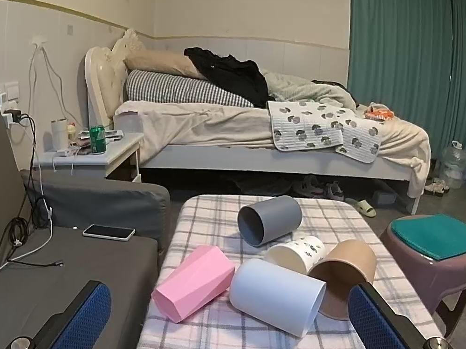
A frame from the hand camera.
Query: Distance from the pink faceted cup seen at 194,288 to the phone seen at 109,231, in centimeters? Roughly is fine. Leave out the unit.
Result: 63
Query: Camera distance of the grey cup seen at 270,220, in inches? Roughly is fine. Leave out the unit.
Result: 18
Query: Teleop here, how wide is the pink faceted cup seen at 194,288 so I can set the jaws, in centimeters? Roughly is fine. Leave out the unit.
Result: 6
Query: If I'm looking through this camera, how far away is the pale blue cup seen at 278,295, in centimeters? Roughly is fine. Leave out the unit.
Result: 30
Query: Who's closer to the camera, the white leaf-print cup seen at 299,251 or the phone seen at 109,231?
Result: white leaf-print cup
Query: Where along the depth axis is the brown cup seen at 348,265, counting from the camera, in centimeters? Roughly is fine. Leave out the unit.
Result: 34
